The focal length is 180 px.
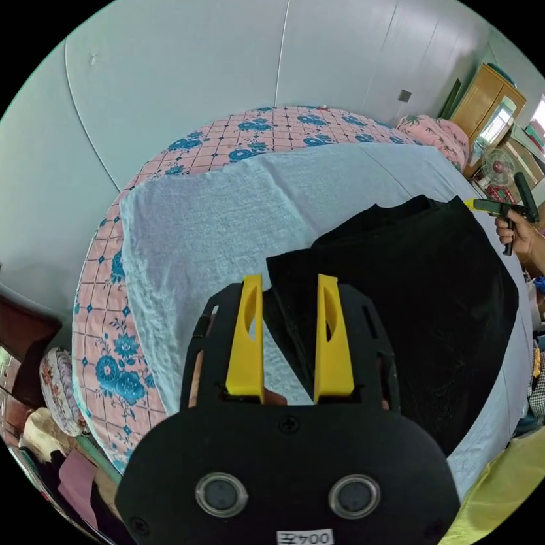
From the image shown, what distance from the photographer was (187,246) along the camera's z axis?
258mm

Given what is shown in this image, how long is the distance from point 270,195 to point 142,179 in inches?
12.05

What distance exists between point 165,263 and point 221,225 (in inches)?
4.01

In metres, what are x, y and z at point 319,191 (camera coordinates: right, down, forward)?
(0.087, -0.154, 0.323)

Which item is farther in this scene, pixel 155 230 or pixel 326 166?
pixel 326 166

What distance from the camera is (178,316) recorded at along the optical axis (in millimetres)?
210

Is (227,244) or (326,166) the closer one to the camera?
(227,244)

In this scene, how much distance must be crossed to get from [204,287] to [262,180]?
223mm

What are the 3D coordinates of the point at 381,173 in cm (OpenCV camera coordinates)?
(26.9, -25.3, 37.4)

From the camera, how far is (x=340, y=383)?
59 mm

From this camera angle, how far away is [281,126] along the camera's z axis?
0.45 m

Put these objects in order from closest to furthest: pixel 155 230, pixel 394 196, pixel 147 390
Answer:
1. pixel 147 390
2. pixel 155 230
3. pixel 394 196

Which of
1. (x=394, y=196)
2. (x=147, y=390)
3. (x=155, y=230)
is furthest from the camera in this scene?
(x=394, y=196)

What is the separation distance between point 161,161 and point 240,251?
0.35 m

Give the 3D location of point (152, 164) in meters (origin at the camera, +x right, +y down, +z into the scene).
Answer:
(-0.299, -0.265, 0.358)

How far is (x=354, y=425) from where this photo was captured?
41 mm

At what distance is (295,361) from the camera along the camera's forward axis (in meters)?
0.20

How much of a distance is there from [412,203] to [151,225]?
0.51 meters

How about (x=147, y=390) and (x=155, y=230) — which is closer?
(x=147, y=390)

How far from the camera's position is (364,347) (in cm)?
6.9

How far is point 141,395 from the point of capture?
0.588 feet

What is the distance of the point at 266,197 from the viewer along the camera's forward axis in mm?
307

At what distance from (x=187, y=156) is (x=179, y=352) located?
42.0 cm
